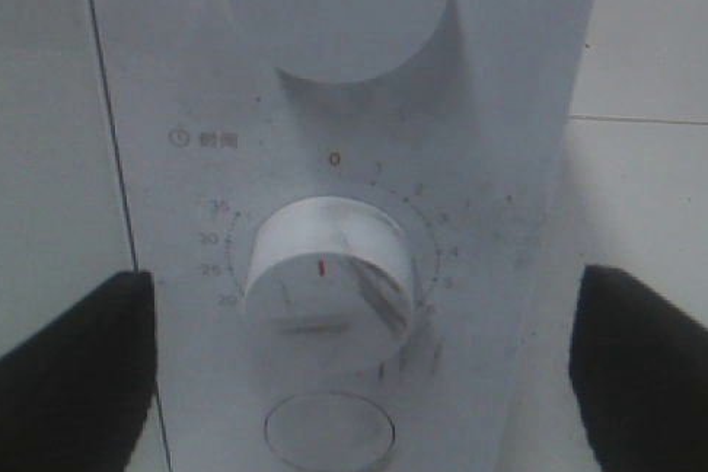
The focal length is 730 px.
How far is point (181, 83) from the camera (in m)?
0.146
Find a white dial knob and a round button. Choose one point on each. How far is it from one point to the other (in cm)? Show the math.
White dial knob: at (329, 287), depth ~ 15.0 cm
Round button: at (324, 433), depth ~ 20.0 cm
Offset across the image ~ 5.1 cm
Depth offset = 20.0 - 15.0 = 5.0 cm
Straight-line distance = sqrt(offset across the image**2 + depth offset**2) = sqrt(5.1**2 + 5.0**2) = 7.1 cm
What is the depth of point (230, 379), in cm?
19.1
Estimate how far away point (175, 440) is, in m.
0.205
